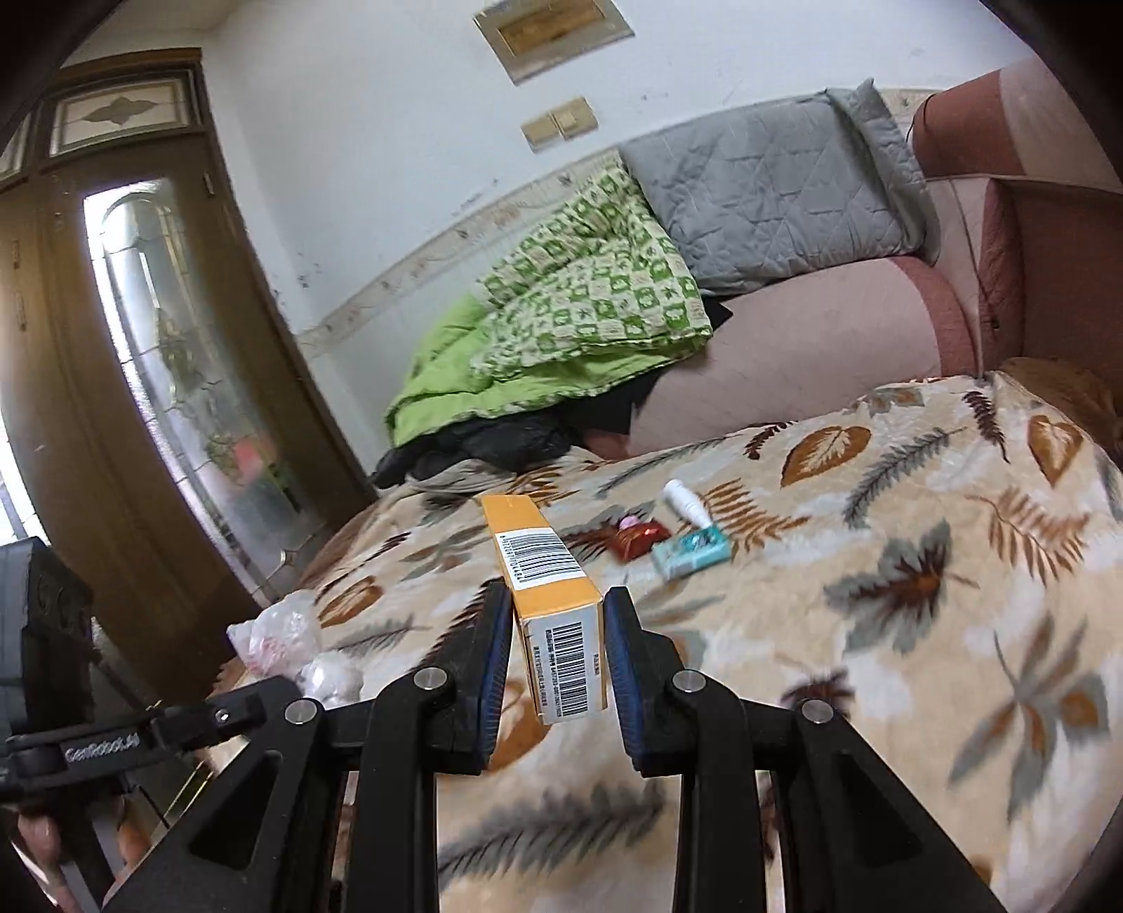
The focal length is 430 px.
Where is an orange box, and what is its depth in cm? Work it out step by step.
Location: (559, 616)
Endpoints: (515, 610), (597, 589)
Size in pixels = sqrt((597 - 515)^2 + (610 - 589)^2) = 85 px
Physical size ≈ 2.4 cm
Depth = focal length * physical size / size in pixels = 430 * 2.4 / 85 = 12.1 cm
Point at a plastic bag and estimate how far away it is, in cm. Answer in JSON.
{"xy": [278, 642], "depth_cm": 15.1}
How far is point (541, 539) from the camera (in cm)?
16.0
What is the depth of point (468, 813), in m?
0.266
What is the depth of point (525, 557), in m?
0.146
